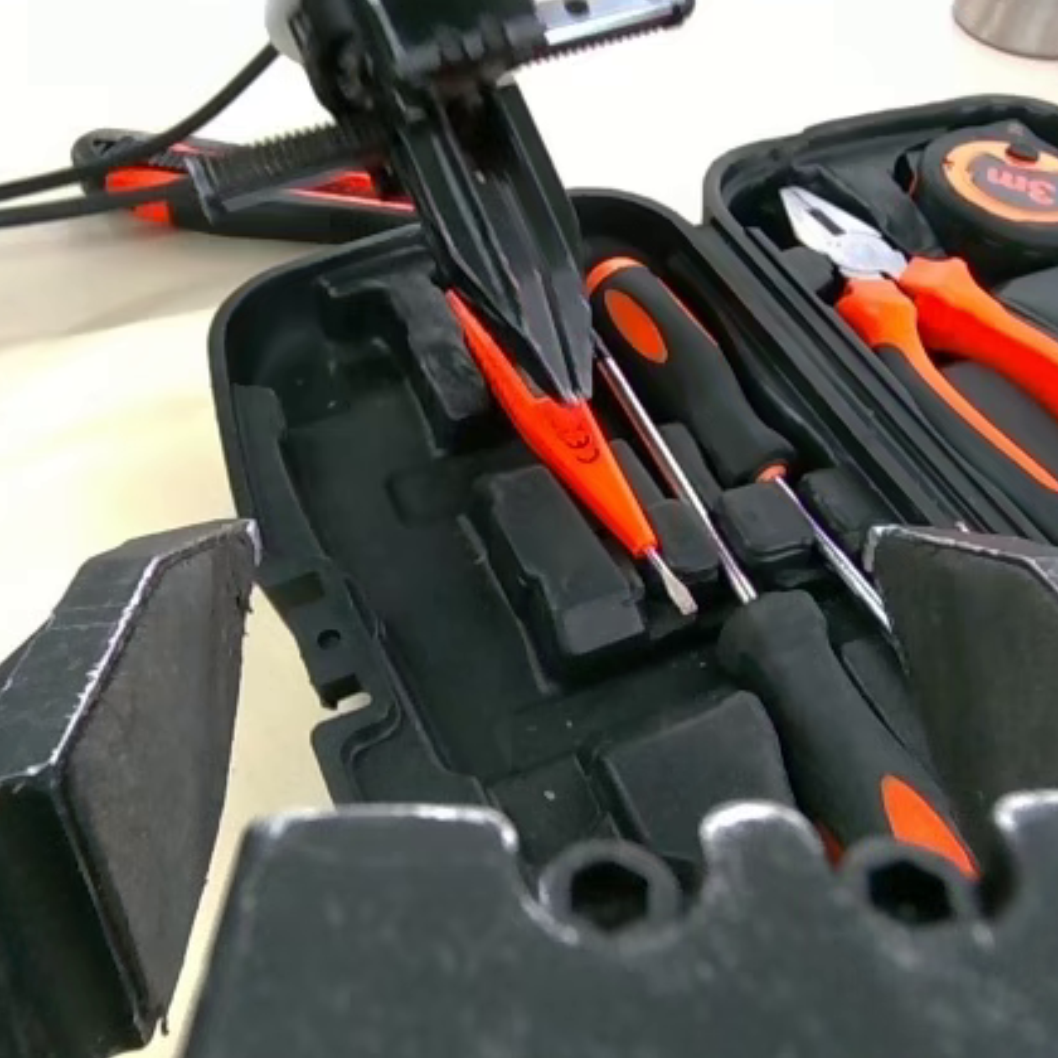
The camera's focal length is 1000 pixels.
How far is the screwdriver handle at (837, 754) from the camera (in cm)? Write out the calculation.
Physical span ≈ 2.1 cm
Opposite edges: (794, 784), (882, 725)
Apparent span = √((882 - 794)² + (784 - 725)²) = 106 px
Distance = focal length · physical span / apparent span = 1000 · 2.1 / 106 = 19.8 cm
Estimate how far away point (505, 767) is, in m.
0.20
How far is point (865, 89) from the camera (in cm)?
39.9
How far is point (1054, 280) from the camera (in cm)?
27.5
